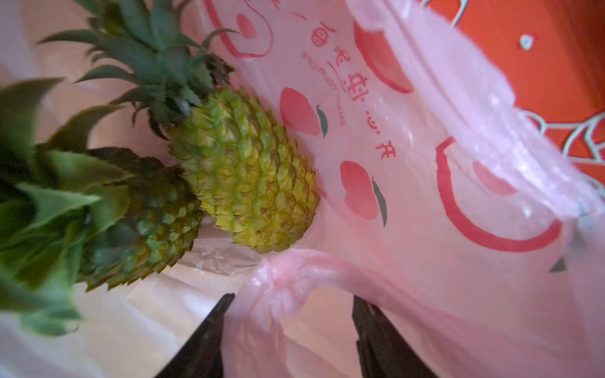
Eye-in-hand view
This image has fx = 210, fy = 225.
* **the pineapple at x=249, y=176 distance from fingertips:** 0.098 meters.
